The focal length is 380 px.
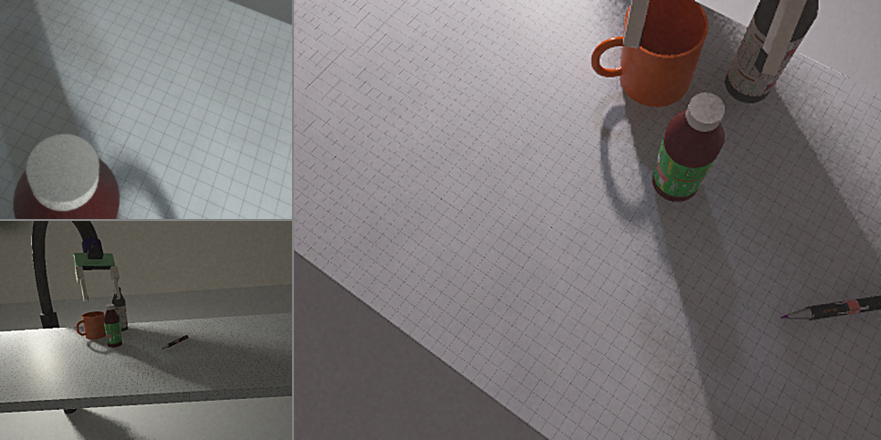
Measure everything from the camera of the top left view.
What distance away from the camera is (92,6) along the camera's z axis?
15.81 inches

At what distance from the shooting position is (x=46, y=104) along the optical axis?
1.107 ft

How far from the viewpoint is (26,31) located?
37.4 centimetres

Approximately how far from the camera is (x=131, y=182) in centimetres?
31.4

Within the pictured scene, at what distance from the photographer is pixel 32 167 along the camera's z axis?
6.21 inches

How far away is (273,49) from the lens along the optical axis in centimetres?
40.5

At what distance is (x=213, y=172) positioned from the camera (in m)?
0.328

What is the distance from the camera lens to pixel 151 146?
1.089 feet

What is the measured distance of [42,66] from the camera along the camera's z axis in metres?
0.357
